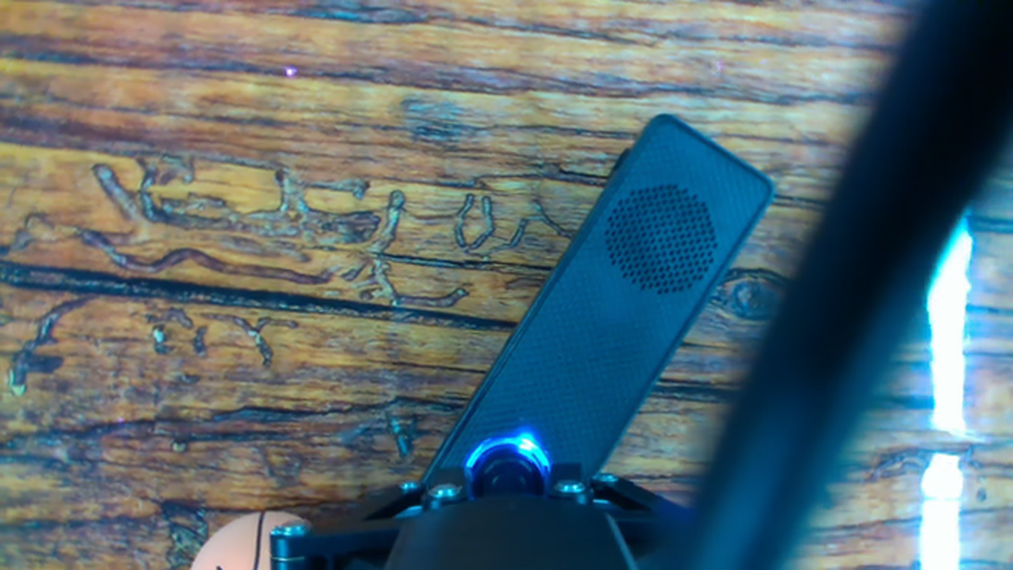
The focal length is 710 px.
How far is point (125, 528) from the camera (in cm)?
32.3
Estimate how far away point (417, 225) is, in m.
0.331
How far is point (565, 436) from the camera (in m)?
0.286
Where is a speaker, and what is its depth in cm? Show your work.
Location: (684, 198)
Opposite edges: (541, 292), (662, 368)
Size in the image = √((662 − 541)² + (368 − 292)²) = 143 px
Real size ≈ 5.7 cm
Distance from the camera = focal length × real size / size in the image = 710 × 5.7 / 143 = 28.3 cm
